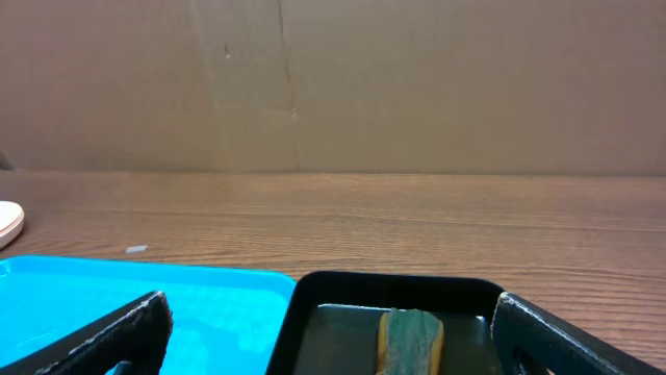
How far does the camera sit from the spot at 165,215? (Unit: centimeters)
53.8 centimeters

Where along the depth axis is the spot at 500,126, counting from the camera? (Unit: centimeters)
56.7 centimeters

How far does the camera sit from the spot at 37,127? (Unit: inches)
28.7 inches

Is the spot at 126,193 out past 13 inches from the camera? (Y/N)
Y

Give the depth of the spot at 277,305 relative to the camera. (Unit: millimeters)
343 millimeters

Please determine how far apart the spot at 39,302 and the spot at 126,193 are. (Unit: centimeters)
28.9 centimeters

